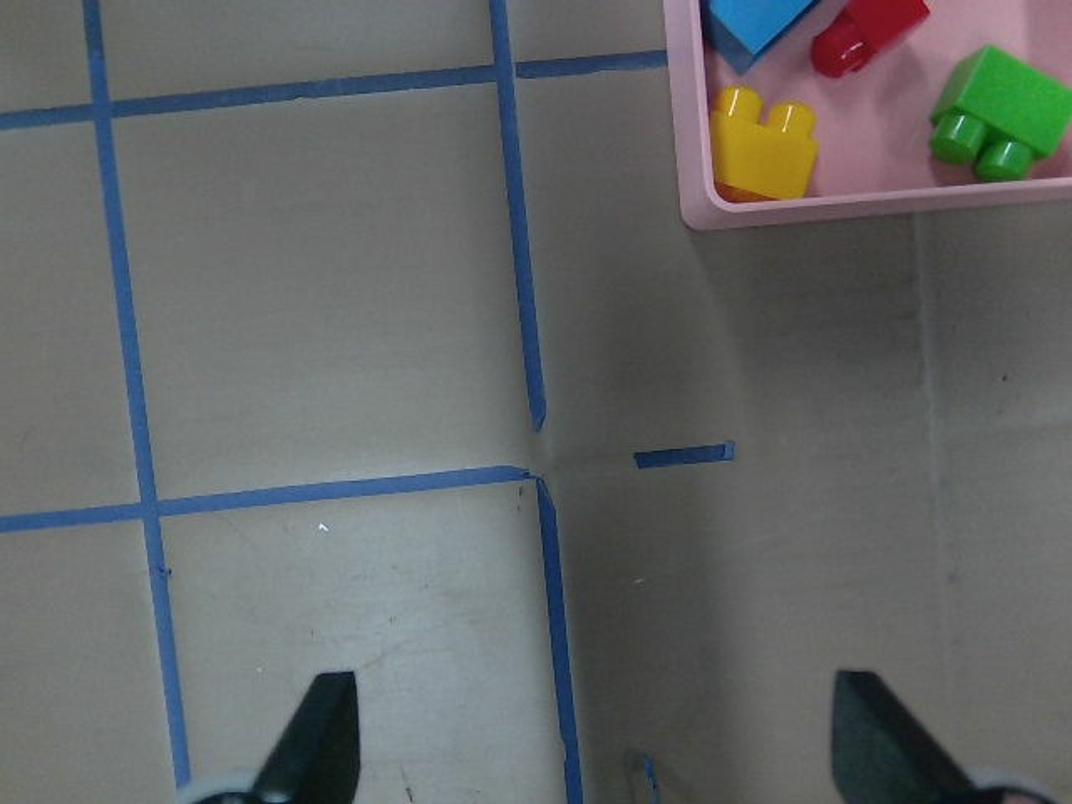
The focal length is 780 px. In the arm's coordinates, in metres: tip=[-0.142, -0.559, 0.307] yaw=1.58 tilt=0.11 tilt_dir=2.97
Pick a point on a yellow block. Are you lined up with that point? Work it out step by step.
Yellow block: pixel (764, 159)
Going straight down, the gripper lands at: (555, 497)
Gap right in the picture ≈ 0.118 m
Gap up in the picture ≈ 0.191 m
Picture right, in the arm's axes = (cos(yaw), sin(yaw)) = (cos(1.58), sin(1.58)) = (-0.009, 1.000)
Picture up, in the arm's axes = (-sin(yaw), cos(yaw)) = (-1.000, -0.009)
Move = gap right * picture right + gap up * picture up = 0.118 * (-0.009, 1.000) + 0.191 * (-1.000, -0.009) = (-0.192, 0.116) m
Target = tip + move = (-0.142, -0.559) + (-0.192, 0.116) = (-0.334, -0.443) m
Distance to move = sqrt((-0.192)^2 + 0.116^2) = 0.224 m
Lined up (within 0.02 m)? 0.224 >= 0.02, so no
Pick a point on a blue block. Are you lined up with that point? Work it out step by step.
Blue block: pixel (742, 29)
Going straight down, the gripper lands at: (555, 497)
Gap right in the picture ≈ 0.105 m
Gap up in the picture ≈ 0.261 m
Picture right, in the arm's axes = (cos(yaw), sin(yaw)) = (cos(1.58), sin(1.58)) = (-0.009, 1.000)
Picture up, in the arm's axes = (-sin(yaw), cos(yaw)) = (-1.000, -0.009)
Move = gap right * picture right + gap up * picture up = 0.105 * (-0.009, 1.000) + 0.261 * (-1.000, -0.009) = (-0.262, 0.103) m
Target = tip + move = (-0.142, -0.559) + (-0.262, 0.103) = (-0.404, -0.456) m
Distance to move = sqrt((-0.262)^2 + 0.103^2) = 0.282 m
Lined up (within 0.02 m)? 0.282 >= 0.02, so no
